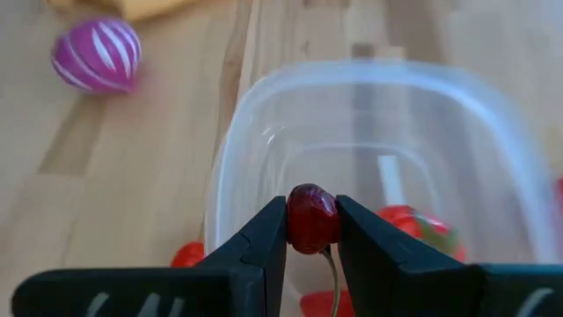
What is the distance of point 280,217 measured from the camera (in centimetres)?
8.6

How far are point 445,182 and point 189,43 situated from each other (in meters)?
0.22

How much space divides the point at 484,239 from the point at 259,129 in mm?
165

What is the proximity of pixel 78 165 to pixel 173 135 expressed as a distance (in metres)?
0.07

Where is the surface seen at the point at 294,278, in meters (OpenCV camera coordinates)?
(0.005, 0.070, 0.169)

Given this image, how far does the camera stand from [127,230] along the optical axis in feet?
0.58

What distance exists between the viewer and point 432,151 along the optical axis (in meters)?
0.20

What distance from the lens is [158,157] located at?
0.19m

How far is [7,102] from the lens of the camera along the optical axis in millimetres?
204

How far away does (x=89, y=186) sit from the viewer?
185 millimetres

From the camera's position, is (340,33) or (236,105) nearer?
(236,105)

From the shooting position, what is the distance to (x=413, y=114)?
215 millimetres

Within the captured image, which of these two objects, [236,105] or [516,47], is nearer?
[236,105]

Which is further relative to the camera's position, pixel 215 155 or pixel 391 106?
pixel 391 106

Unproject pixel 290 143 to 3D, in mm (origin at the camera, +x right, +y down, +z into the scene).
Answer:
(3, -12, 202)

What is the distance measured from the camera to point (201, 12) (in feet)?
0.80

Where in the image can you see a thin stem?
(336,286)

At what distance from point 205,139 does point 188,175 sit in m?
0.03
